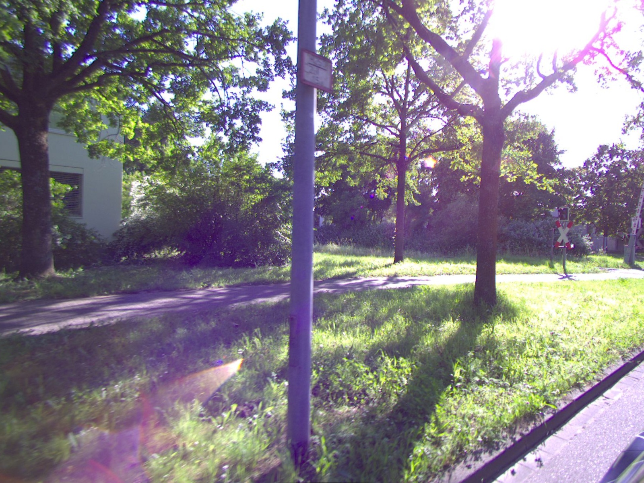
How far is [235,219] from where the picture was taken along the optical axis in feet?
56.5

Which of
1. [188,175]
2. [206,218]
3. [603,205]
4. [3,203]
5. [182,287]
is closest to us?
[182,287]

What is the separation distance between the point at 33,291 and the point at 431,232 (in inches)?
1400

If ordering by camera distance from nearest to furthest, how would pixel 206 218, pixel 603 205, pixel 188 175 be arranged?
pixel 206 218, pixel 188 175, pixel 603 205

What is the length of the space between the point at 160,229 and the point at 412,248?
21.4m

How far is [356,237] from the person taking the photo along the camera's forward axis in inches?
1762

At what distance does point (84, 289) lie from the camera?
8.06 metres

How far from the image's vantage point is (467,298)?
7512 millimetres

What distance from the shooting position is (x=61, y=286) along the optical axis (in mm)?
8171

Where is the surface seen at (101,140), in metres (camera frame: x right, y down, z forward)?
(-7.81, -3.42, 14.21)

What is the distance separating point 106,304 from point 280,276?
479 cm

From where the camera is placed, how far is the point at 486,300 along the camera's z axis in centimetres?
704

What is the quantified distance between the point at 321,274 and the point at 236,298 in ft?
14.3

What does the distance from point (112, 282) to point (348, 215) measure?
40.3 metres

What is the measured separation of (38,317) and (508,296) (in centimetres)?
808

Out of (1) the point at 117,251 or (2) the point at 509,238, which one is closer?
(1) the point at 117,251

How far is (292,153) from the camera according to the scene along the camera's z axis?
1770 cm

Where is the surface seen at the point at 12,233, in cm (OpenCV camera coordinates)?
(-814, -21, 1063)

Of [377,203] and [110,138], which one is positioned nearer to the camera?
[110,138]

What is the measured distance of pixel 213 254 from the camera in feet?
54.0

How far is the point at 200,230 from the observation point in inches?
718

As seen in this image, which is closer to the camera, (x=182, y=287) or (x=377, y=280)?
(x=182, y=287)

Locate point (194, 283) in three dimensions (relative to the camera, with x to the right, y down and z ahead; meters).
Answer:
(-2.96, 0.95, 9.32)
